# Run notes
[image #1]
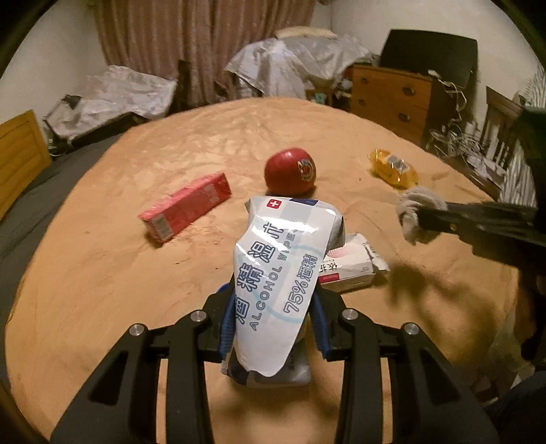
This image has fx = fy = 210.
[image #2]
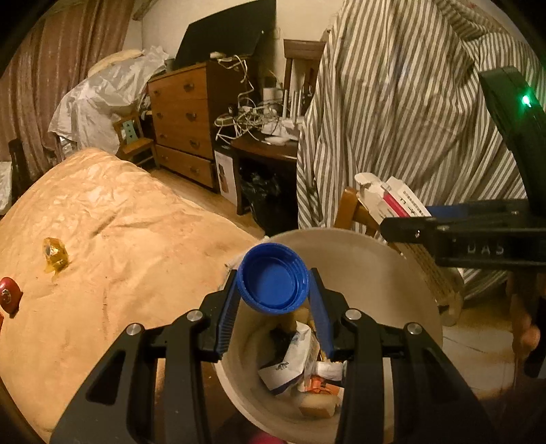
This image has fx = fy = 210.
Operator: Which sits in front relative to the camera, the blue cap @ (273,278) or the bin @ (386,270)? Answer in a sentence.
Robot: Pretty sure it's the blue cap.
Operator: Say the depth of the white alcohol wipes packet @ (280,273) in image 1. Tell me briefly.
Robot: About 3.6 inches from the camera.
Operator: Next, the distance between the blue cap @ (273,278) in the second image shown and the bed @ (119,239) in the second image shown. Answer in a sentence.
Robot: I'd say 11.8 inches.
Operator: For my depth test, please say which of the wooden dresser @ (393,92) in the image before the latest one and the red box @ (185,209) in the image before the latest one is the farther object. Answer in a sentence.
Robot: The wooden dresser is the more distant one.
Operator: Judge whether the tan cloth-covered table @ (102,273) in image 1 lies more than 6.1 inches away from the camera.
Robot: yes
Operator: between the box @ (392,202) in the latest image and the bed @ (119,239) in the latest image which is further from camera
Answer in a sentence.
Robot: The bed is farther.
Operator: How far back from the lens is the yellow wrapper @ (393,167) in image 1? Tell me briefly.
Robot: 11.9 inches from the camera.
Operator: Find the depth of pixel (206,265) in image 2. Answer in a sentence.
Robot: Its depth is about 10.0 inches.
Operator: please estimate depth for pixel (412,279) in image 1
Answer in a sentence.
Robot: Pixel (412,279) in image 1 sits about 7.4 inches away.
